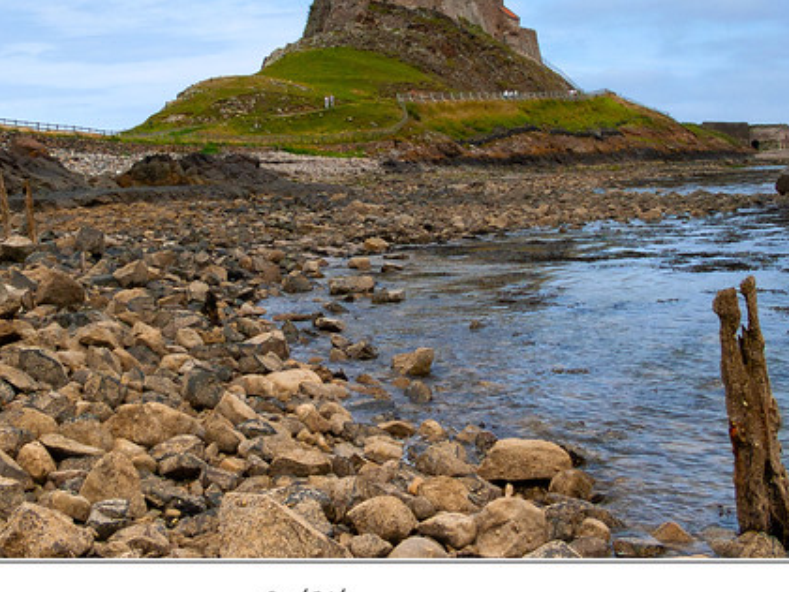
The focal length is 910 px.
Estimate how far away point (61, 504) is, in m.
5.082
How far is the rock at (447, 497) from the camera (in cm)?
574.2
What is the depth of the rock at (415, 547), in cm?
488.7
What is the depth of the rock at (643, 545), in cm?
558.2
